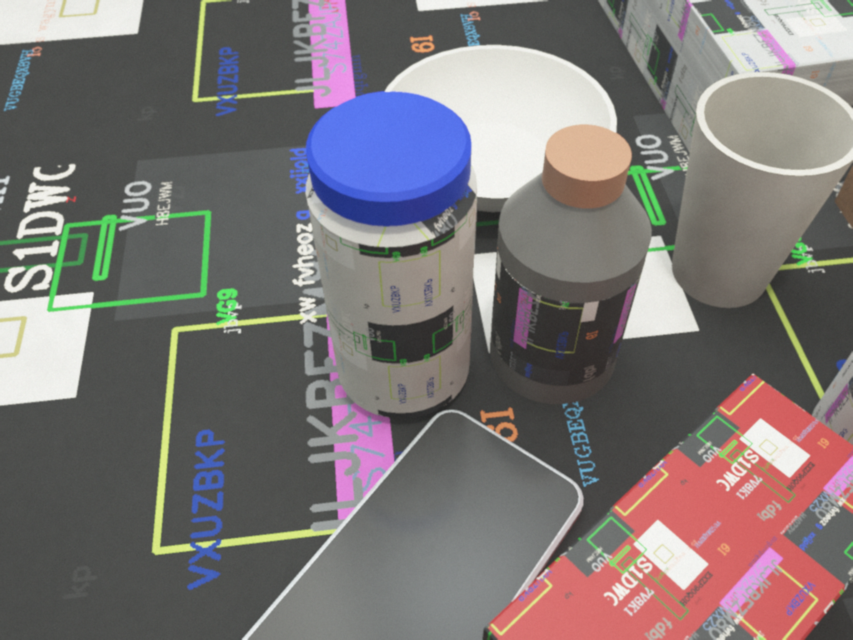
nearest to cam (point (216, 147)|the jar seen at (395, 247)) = the jar seen at (395, 247)
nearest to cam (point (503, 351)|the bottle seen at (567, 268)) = the bottle seen at (567, 268)
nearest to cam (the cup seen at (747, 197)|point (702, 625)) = point (702, 625)
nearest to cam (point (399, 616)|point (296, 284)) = point (399, 616)
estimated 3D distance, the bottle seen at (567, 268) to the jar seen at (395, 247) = 3 inches
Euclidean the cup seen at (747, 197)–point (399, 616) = 8 inches
